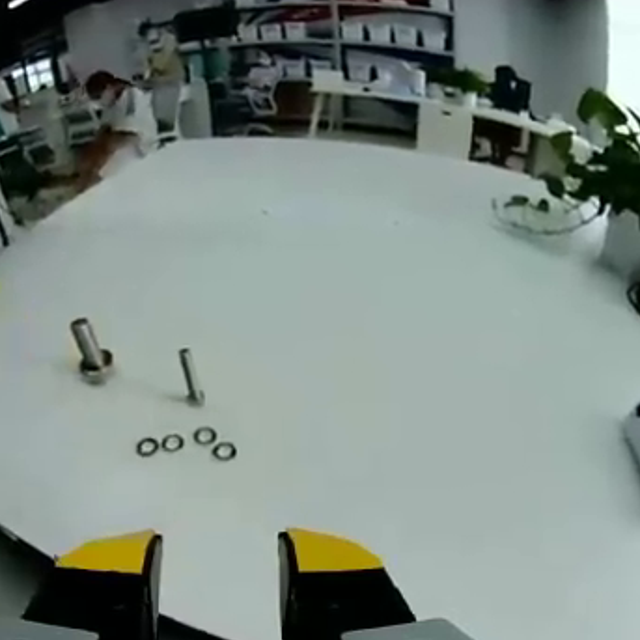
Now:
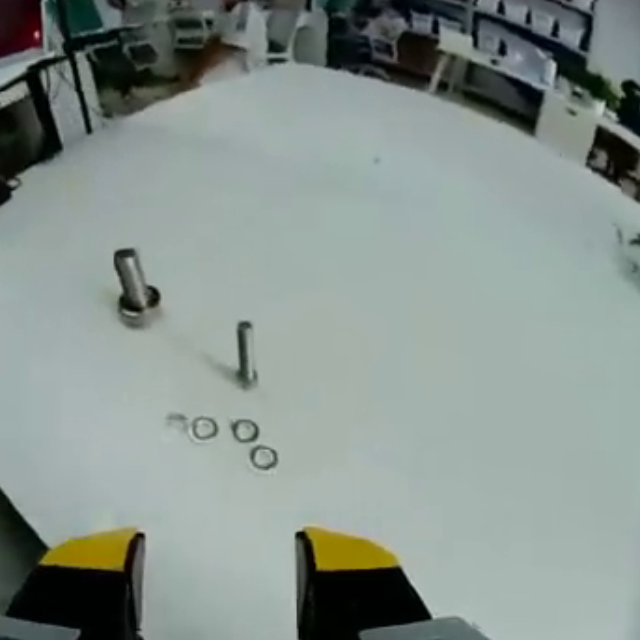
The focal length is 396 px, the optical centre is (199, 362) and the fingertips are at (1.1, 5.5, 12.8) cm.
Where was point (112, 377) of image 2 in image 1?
[86, 425]
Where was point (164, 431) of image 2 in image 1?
[136, 455]
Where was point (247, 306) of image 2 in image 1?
[185, 338]
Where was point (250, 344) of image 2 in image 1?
[193, 368]
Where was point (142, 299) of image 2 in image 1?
[98, 360]
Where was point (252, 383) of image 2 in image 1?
[202, 400]
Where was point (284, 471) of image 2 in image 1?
[243, 457]
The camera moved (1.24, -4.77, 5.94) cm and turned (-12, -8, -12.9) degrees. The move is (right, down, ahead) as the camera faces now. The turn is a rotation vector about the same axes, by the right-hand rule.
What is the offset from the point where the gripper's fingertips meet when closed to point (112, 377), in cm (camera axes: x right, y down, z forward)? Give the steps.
In image 1: (86, 425)
Lens distortion: small
Without the rotation = (86, 425) rotated by (12, 8, 12.9) degrees = (142, 322)
Shift in y = 322 - 377 = -55 px
Pixels from centre = 322 - 362 = -40 px
Depth = (focal length * move down - pixels from centre * move ahead) / shift = (396 * (-4.77) - (-40) * 5.94) / (-55) = (-1888.92 - (-237.6)) / (-55) = -1651.32 / (-55) = 30.0 cm
Right of the camera = (x - centre x) * depth / focal length = (112 - 199) * 30.0 / 396 = -6.6 cm
Down from the camera = (y - centre y) * depth / focal length = (377 - 362) * 30.0 / 396 = 1.1 cm
Offset = (right, down, depth) - fingertips = (-6.6, 1.1, 30.0) - (1.1, 5.5, 12.8) = (-7.7, -4.4, 17.2) cm
Between the fingers? no
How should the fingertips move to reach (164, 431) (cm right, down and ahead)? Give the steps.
In image 1: (136, 455)
Lens distortion: small
Without the rotation = (136, 455) rotated by (12, 8, 12.9) degrees = (183, 361)
Shift in y = 361 - 431 = -70 px
Pixels from centre = 361 - 362 = -1 px
Depth = (focal length * move down - pixels from centre * move ahead) / shift = (396 * (-4.77) - (-1) * 5.94) / (-70) = (-1888.92 - (-5.94)) / (-70) = -1882.98 / (-70) = 26.9 cm
Right of the camera = (x - centre x) * depth / focal length = (164 - 199) * 26.9 / 396 = -2.4 cm
Down from the camera = (y - centre y) * depth / focal length = (431 - 362) * 26.9 / 396 = 4.7 cm
Offset = (right, down, depth) - fingertips = (-2.4, 4.7, 26.9) - (1.1, 5.5, 12.8) = (-3.5, -0.8, 14.1) cm
Between the fingers? no
